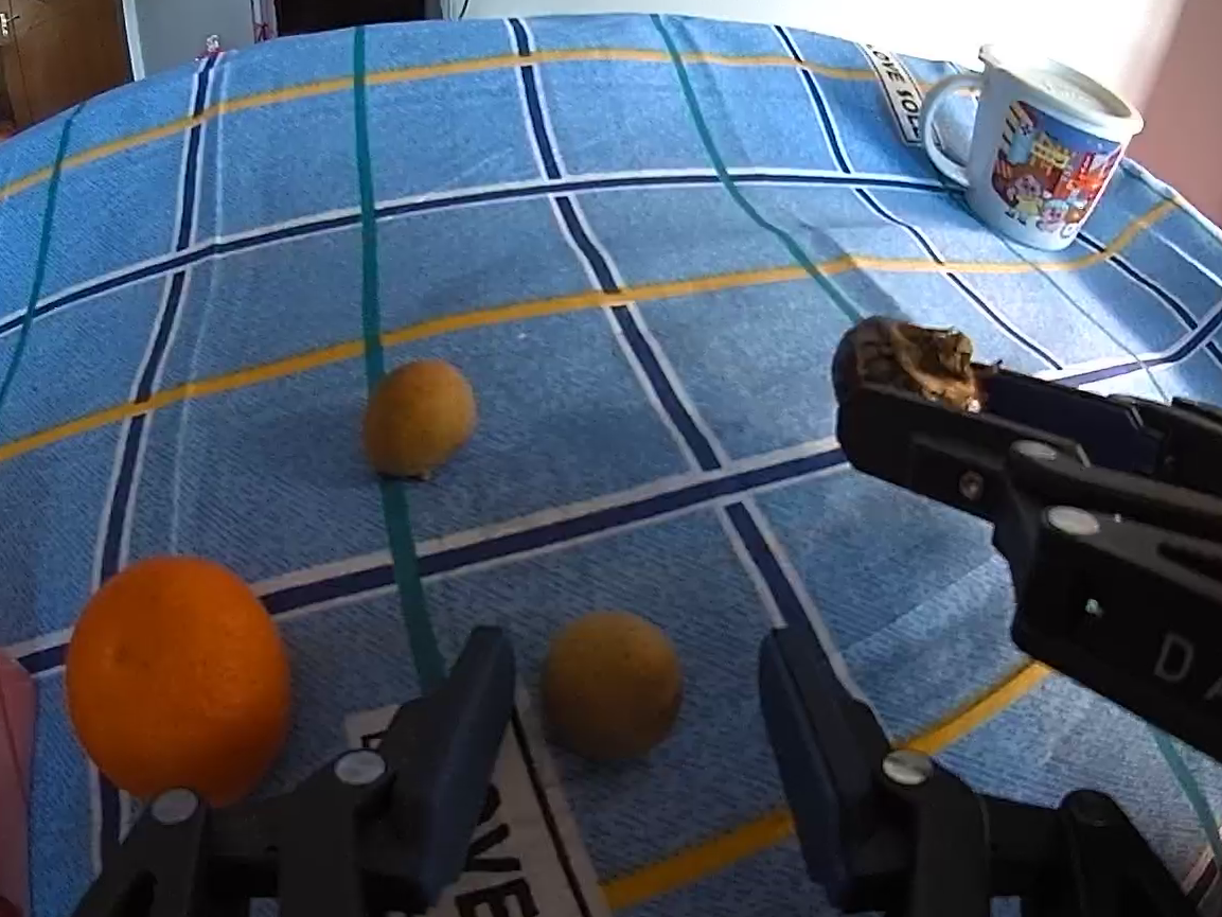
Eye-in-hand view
Between the orange at [175, 656] and the printed mug, the lens is nearest to the orange.
The estimated width of the small round tan fruit at [611, 675] is 0.9 inches.
